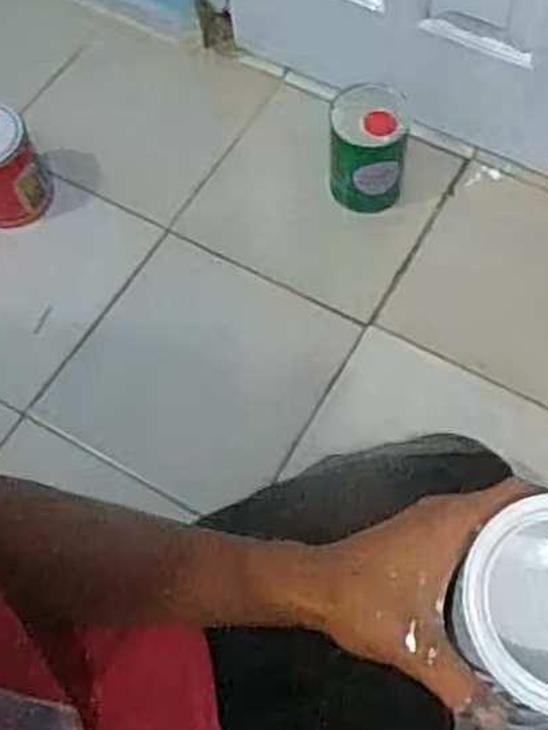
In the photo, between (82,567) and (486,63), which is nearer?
(82,567)

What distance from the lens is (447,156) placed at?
1.147m

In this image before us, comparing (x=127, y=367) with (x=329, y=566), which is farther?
(x=127, y=367)

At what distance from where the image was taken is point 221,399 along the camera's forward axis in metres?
1.026

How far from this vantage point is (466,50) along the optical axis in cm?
102.2

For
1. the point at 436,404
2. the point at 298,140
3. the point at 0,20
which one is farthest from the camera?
the point at 0,20

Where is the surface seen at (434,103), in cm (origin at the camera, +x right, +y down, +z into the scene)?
(22.0, -36.0, 111.6)

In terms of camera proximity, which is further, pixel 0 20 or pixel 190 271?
pixel 0 20

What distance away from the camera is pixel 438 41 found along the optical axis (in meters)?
1.038

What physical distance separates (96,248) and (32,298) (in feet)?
0.344

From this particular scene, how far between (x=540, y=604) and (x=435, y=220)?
705 mm

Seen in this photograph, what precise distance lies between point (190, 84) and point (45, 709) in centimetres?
97.7

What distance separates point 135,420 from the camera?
3.336 feet

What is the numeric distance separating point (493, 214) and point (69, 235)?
56.9 centimetres

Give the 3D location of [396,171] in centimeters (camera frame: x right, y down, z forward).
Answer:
(15.4, -24.4, 103.4)

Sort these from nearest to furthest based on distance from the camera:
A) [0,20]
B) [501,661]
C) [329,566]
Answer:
1. [501,661]
2. [329,566]
3. [0,20]

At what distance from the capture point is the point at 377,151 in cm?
101.0

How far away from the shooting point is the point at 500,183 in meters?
1.120

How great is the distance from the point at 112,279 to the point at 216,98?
32.8 centimetres

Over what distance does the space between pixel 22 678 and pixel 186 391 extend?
59.0 centimetres

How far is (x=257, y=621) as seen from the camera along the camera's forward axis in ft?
1.571

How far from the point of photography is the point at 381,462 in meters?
0.782

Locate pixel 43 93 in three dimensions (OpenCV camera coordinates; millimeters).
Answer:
(-346, -410, 1264)
